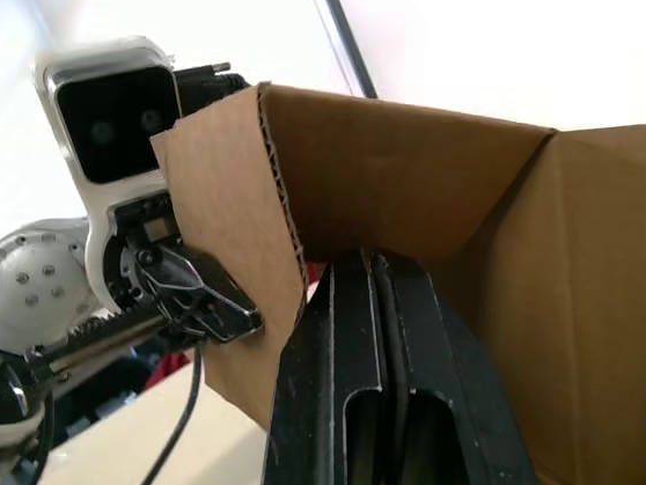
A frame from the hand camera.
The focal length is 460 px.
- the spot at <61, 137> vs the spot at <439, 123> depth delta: 7 centimeters
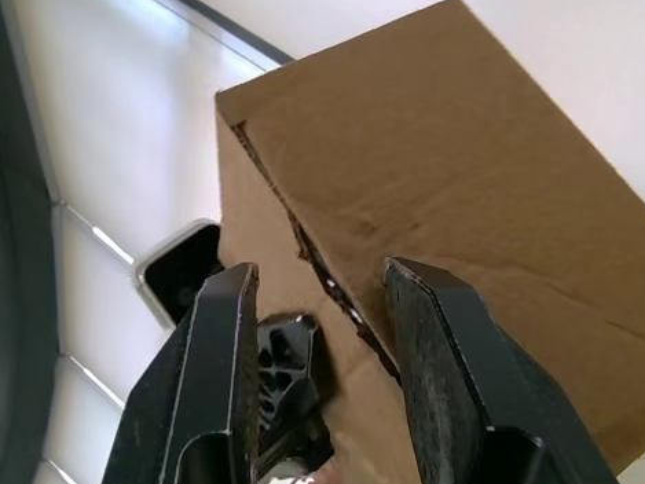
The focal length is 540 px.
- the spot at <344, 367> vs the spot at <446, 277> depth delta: 4 centimeters
